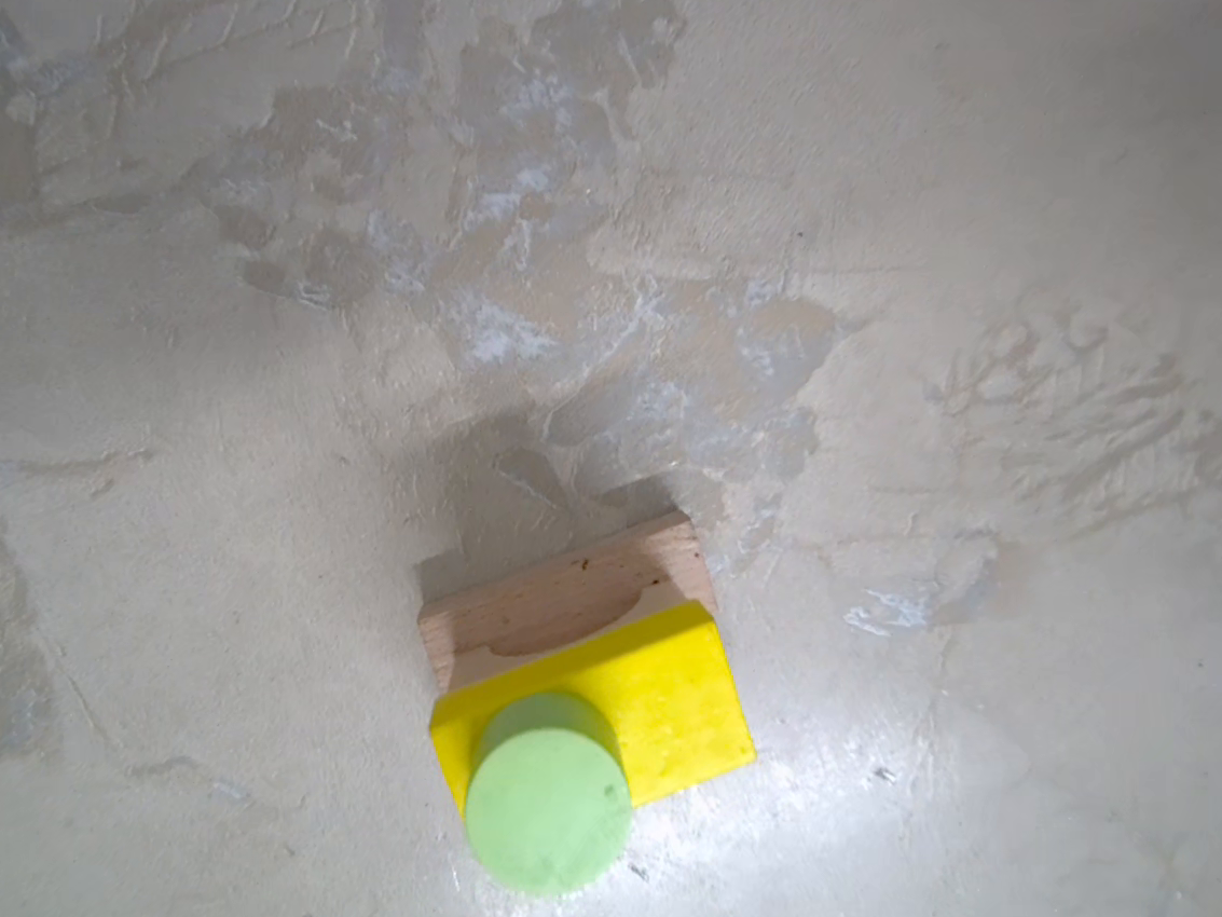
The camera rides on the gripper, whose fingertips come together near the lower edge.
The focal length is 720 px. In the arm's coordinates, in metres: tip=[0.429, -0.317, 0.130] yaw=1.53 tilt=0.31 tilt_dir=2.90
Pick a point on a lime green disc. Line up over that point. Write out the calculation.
Lime green disc: at (546, 805)
Spot straight below the gripper: (561, 766)
Gap right in the image ≈ -0.003 m
Gap up in the image ≈ -0.007 m
Image right, in the arm's axes = (cos(yaw), sin(yaw)) = (cos(1.53), sin(1.53)) = (0.041, 0.999)
Image up, in the arm's axes = (-sin(yaw), cos(yaw)) = (-0.999, 0.041)
Move = gap right × image right + gap up × image up = -0.003 × (0.041, 0.999) + (-0.007) × (-0.999, 0.041) = (0.007, -0.003) m
New position = tip + move = (0.429, -0.317) + (0.007, -0.003) = (0.436, -0.320) m
Length of the move = √(0.007² + (-0.003)²) = 0.008 m
Lined up already (within 0.02 m)? 0.008 < 0.02, so yes
